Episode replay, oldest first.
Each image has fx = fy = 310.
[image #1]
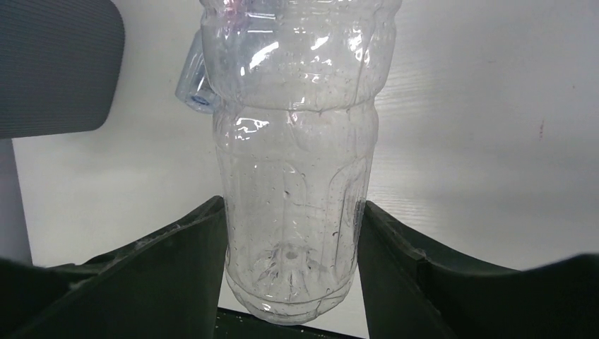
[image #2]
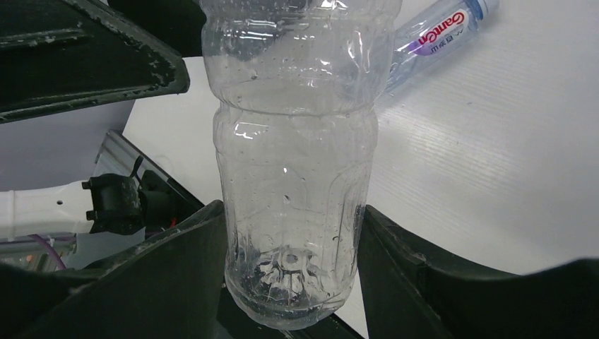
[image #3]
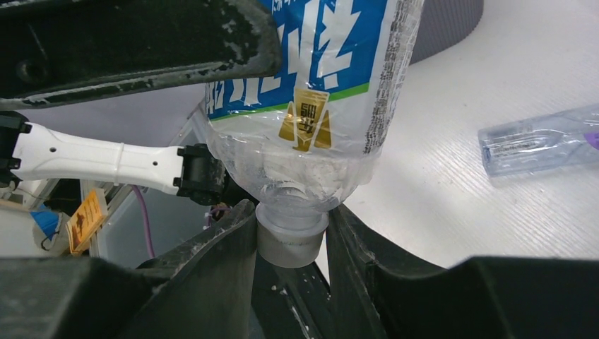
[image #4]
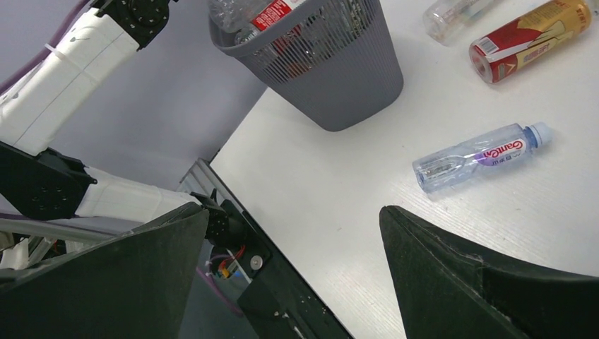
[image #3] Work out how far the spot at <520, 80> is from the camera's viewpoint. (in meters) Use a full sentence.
Along the camera's viewing axis, the spot at <520, 80> is 0.367 metres out.

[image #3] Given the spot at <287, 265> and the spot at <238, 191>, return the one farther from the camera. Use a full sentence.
Of the spot at <287, 265> and the spot at <238, 191>, the one farther from the camera is the spot at <238, 191>.

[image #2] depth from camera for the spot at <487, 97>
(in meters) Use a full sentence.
Along the camera's viewing axis, the spot at <487, 97> is 0.333 metres out.

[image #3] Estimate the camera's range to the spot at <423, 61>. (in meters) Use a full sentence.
The camera is separated from the spot at <423, 61> by 0.446 metres.

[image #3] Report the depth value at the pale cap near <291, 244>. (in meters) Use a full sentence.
Along the camera's viewing axis, the pale cap near <291, 244> is 0.118 metres out.

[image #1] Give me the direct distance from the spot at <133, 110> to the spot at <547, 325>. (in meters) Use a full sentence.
The distance of the spot at <133, 110> from the spot at <547, 325> is about 0.478 metres.

